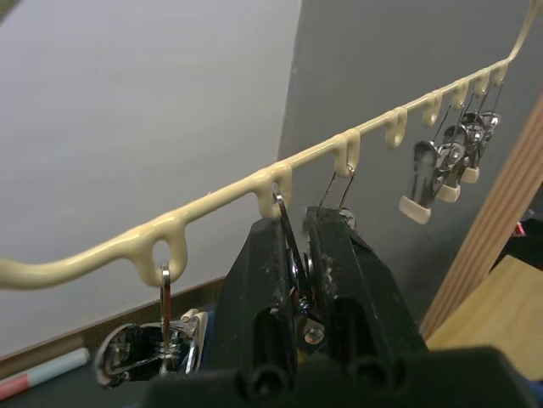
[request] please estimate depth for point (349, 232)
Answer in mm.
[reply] 84 mm
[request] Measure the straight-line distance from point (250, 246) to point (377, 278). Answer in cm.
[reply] 3.2 cm
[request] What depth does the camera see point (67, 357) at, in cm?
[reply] 86.7 cm
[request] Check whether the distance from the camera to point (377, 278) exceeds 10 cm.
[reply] Nope
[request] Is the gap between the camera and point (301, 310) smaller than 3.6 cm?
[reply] Nope
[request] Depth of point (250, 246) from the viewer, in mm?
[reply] 85 mm
